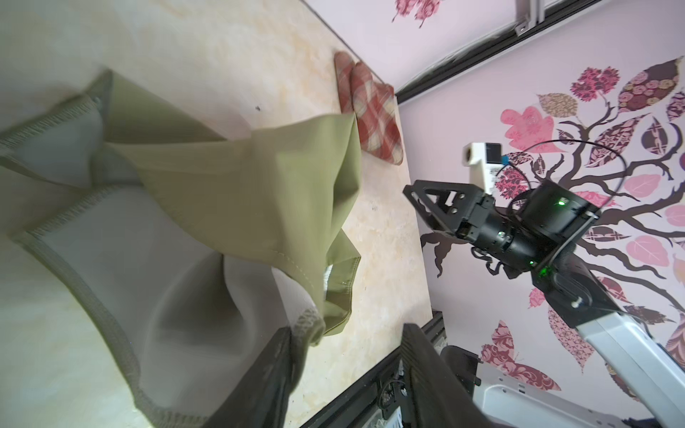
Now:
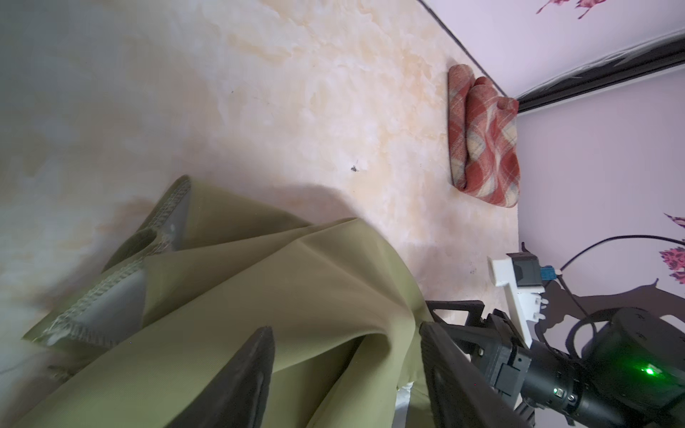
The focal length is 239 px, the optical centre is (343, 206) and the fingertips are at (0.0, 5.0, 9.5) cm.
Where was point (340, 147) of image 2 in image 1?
[244, 90]
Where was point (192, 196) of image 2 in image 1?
[113, 86]
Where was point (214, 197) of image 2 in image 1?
[133, 92]
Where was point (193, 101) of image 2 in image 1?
[108, 25]
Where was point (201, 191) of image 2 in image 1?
[121, 84]
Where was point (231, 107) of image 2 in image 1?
[142, 38]
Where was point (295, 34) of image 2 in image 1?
[195, 1]
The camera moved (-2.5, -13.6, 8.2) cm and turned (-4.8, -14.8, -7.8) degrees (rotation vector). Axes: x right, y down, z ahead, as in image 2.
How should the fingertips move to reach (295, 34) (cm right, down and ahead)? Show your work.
In image 1: (195, 1)
Lens distortion: small, but non-square pixels can throw off triangulation
Estimated depth ≈ 24.1 cm
Right of the camera ≈ -4.9 cm
Down from the camera ≈ -16.3 cm
Offset = (right, down, depth) − fingertips = (-4.9, -16.3, 24.1) − (0.0, 5.0, 9.5) = (-4.9, -21.3, 14.6) cm
Is that point where the fingertips would close? no
